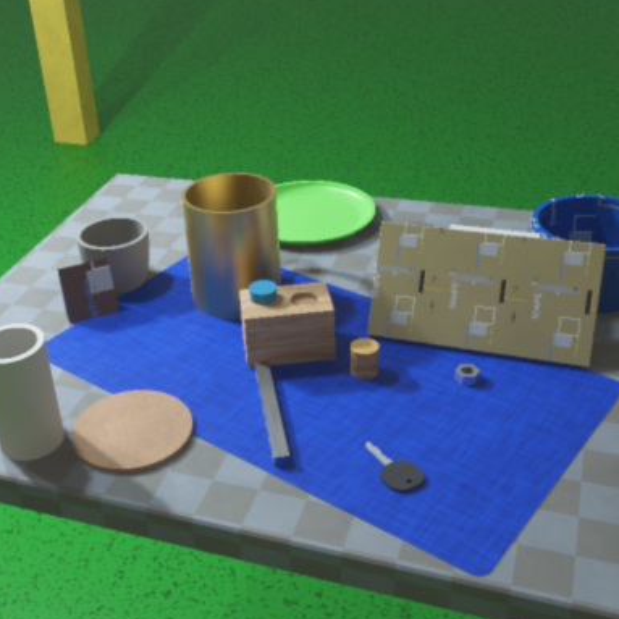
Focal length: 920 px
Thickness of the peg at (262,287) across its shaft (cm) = 2.3 cm
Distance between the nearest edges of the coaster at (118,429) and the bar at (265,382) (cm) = 5.4 cm
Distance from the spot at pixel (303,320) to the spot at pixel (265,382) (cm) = 5.8 cm
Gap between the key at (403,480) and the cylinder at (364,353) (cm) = 7.8 cm
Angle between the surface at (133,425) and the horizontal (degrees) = 0 deg
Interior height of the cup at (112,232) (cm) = 4.9 cm
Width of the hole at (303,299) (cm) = 2.3 cm
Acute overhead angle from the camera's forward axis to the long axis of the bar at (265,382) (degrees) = 9 deg
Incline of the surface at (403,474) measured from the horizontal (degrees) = 1 deg
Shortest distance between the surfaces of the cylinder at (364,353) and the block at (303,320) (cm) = 1.8 cm
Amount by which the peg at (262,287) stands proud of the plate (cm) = 1.0 cm
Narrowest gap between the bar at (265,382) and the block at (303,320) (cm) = 0.5 cm
